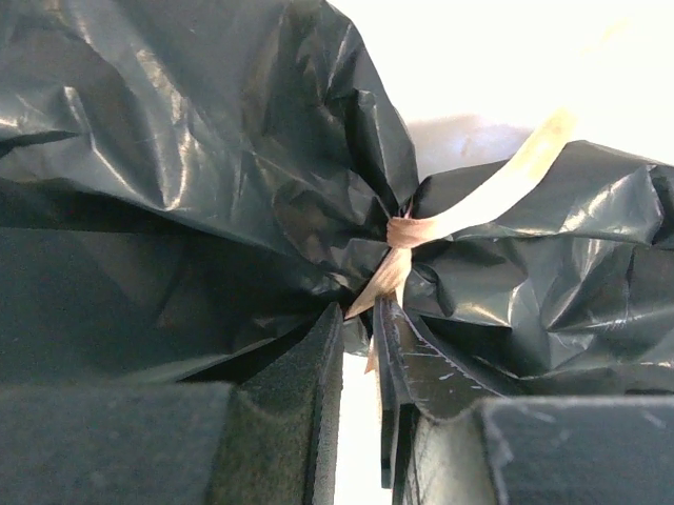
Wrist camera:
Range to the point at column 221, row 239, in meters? Approximately 0.116 meters.
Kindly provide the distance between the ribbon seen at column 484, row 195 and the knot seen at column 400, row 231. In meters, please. I get 0.026 meters.
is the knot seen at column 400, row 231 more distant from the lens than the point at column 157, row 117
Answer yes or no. yes
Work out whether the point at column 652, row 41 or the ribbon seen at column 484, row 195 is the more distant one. That's the point at column 652, row 41.
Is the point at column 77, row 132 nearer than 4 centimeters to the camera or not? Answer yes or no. no
